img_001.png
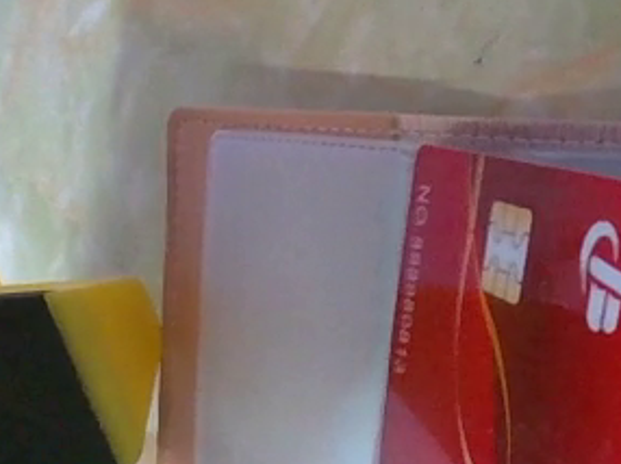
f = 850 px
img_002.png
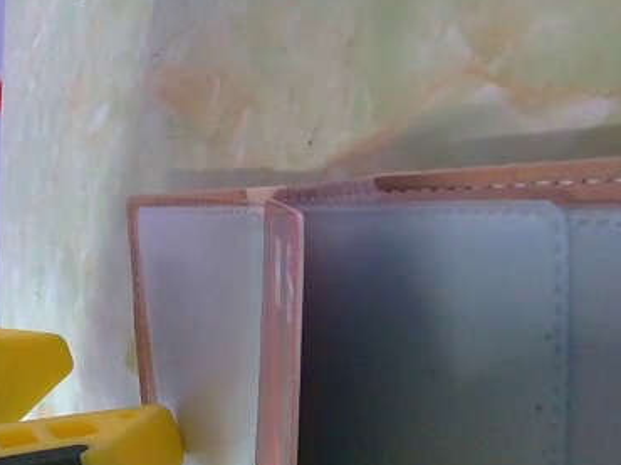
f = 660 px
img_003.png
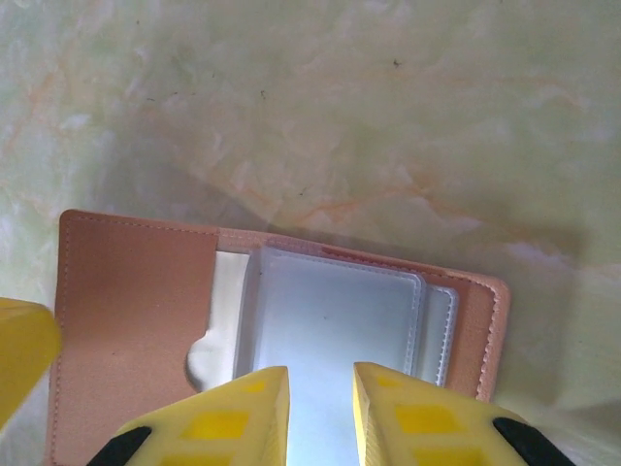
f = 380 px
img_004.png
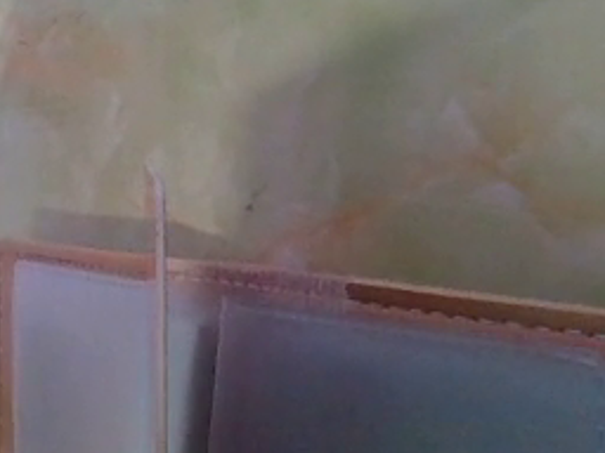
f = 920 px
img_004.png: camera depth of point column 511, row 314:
10.0 centimetres.
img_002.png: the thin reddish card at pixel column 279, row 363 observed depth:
12.6 centimetres.
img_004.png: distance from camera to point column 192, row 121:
14.9 centimetres.
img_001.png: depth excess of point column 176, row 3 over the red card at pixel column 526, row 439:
11.7 centimetres.
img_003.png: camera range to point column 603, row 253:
9.5 centimetres.
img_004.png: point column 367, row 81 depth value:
12.0 centimetres.
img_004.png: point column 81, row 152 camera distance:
17.8 centimetres.
